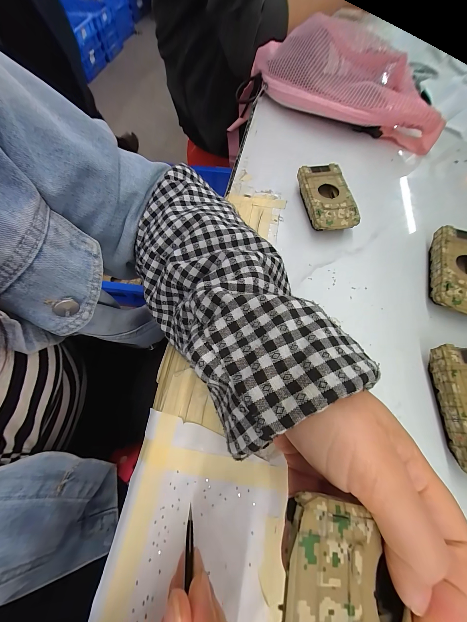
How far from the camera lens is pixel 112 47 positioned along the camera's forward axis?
5.845 ft

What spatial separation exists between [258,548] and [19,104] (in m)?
0.321

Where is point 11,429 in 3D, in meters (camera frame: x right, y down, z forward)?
(-0.171, 0.091, 0.174)

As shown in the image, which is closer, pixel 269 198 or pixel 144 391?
pixel 269 198

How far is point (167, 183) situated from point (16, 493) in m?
0.277

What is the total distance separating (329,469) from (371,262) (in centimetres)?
22.9

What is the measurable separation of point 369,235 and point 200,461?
0.952 ft

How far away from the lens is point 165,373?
0.207 metres

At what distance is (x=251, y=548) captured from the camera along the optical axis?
0.154 metres

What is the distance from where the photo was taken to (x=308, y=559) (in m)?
0.075

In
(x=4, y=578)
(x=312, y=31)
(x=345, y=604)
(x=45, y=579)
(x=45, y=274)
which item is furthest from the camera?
(x=312, y=31)

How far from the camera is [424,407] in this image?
0.191 m

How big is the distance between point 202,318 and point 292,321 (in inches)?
1.96

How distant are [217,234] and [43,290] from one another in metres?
0.128

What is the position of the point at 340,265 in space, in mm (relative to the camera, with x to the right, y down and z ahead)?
(118, -51, 250)

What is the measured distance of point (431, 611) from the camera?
87 mm

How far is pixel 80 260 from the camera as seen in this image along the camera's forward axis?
0.571 feet

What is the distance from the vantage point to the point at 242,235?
17.6cm

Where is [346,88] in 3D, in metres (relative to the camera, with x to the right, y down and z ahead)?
(0.160, -0.316, 0.321)

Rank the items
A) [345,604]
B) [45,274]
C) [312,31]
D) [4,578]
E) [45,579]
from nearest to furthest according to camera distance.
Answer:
1. [345,604]
2. [45,274]
3. [4,578]
4. [45,579]
5. [312,31]

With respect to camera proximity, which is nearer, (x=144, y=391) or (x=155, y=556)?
(x=155, y=556)

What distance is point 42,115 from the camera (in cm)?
14.5

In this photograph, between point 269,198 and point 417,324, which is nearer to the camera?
point 417,324
